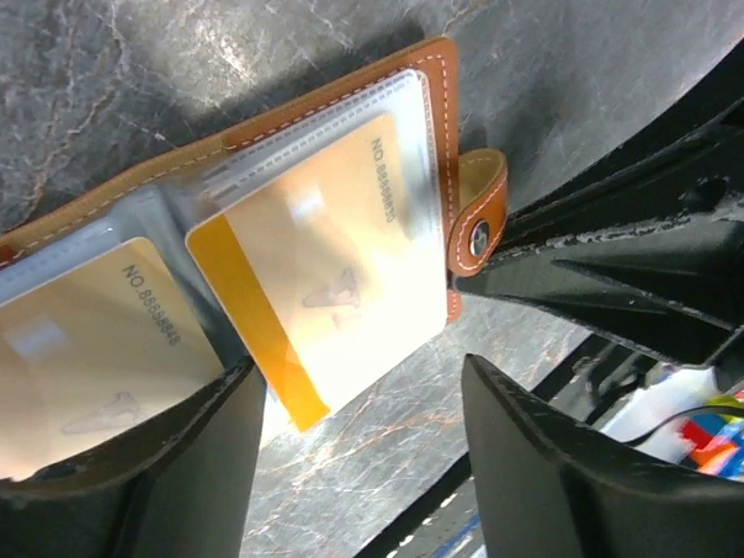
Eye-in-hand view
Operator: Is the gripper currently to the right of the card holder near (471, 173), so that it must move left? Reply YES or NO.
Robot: NO.
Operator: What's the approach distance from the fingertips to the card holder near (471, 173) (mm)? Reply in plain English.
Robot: In the gripper's forward direction, the gap from the tips to the card holder near (471, 173) measures 41mm.
